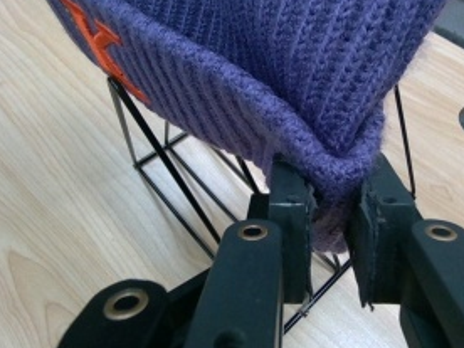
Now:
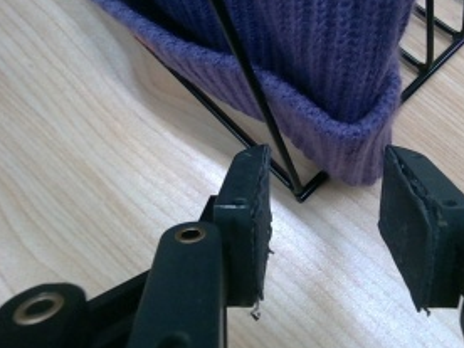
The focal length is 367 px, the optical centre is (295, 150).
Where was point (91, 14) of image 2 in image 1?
[150, 202]
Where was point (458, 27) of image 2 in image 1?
hidden
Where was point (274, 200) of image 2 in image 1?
hidden
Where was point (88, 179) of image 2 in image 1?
hidden
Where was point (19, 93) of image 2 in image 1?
[104, 260]
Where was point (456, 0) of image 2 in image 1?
hidden
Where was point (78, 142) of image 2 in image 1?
hidden
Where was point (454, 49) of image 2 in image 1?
hidden
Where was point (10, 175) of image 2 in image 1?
hidden
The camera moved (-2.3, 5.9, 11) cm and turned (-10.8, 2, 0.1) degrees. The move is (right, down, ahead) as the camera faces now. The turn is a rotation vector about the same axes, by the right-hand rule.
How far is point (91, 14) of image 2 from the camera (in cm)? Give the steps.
Match in image 1: (150, 202)
Lens distortion: small
Without the rotation = (150, 202) rotated by (10.8, -2, -0.1) degrees = (136, 133)
Disparity in y = 133 - 14 = 119 px
Pixels from centre = 133 - 150 = -17 px
Depth = (focal length · move down - pixels from centre · move ahead) / disparity = (367 · 5.9 - (-17) · 11) / 119 = (2165.3 - (-187)) / 119 = 2352.3 / 119 = 19.8 cm
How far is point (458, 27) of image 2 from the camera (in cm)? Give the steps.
Match in image 1: hidden, so can't triangulate
Depth ≈ 20.3 cm
